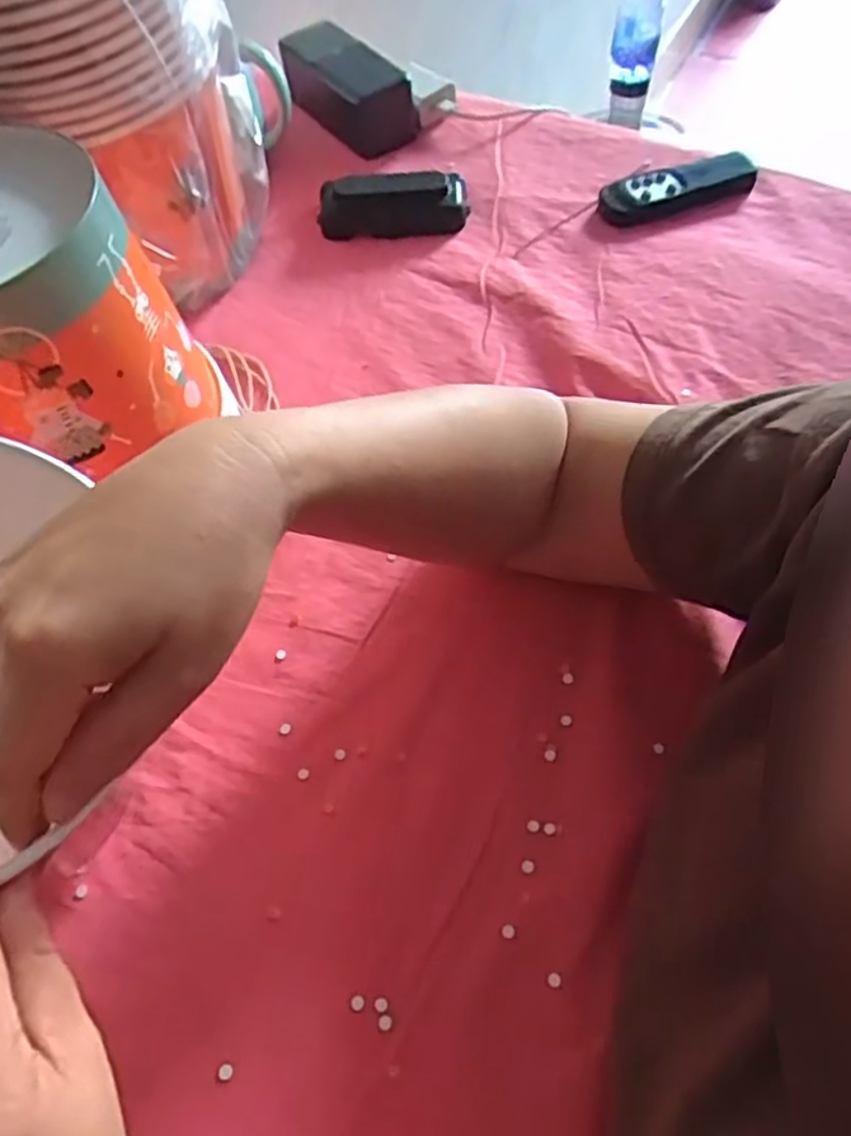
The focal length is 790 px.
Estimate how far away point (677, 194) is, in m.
0.553
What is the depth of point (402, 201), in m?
0.552
